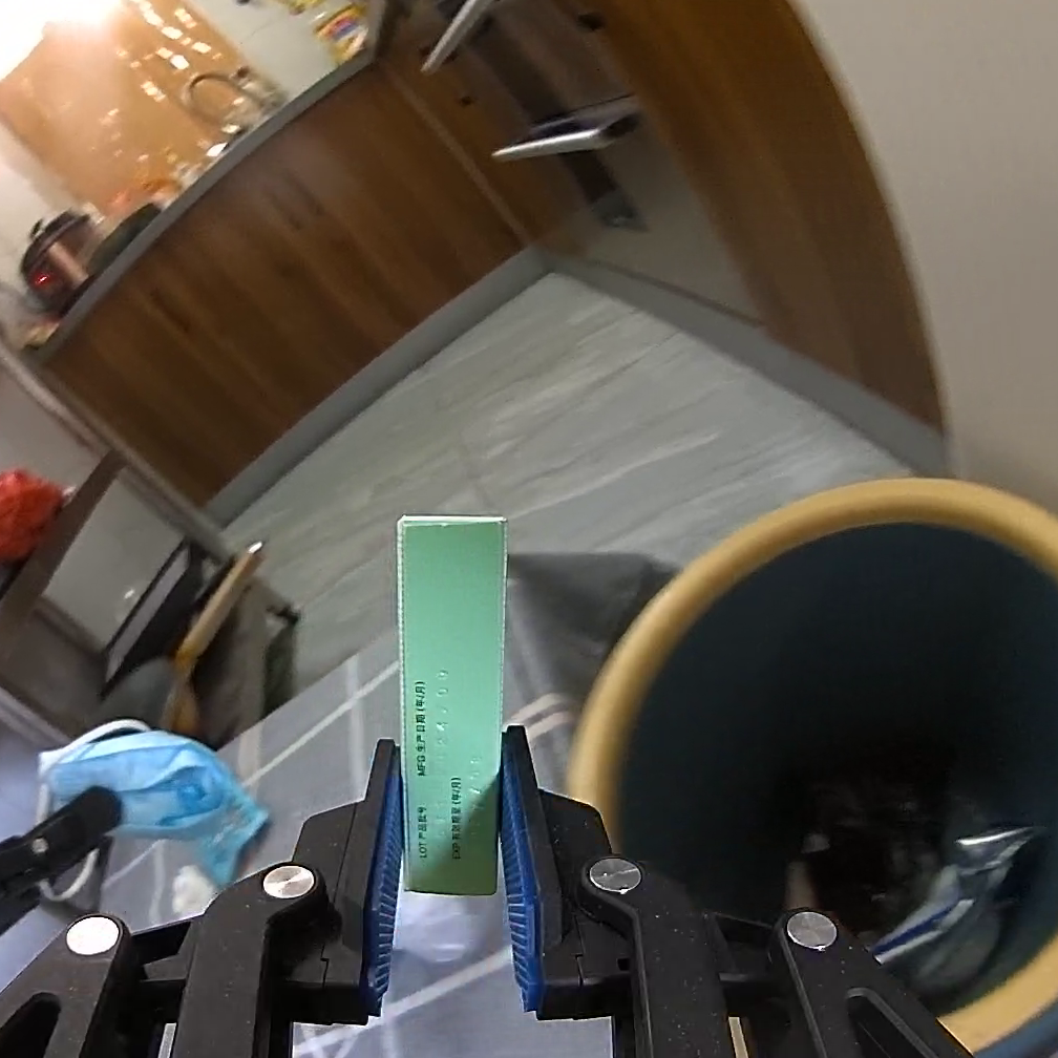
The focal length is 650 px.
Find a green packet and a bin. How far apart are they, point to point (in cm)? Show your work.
Green packet: pixel (449, 559), depth: about 10.4 cm
Bin: pixel (910, 607), depth: about 27.4 cm
Difference across the image: about 23.6 cm
Depth difference = 27.4 - 10.4 = 17.0 cm
Total distance = sqrt(difference across the image^2 + depth difference^2) = sqrt(23.6^2 + 17.0^2) = 29.1 cm
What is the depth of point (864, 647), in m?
0.305
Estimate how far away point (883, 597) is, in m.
0.280
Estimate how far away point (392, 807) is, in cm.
10.0
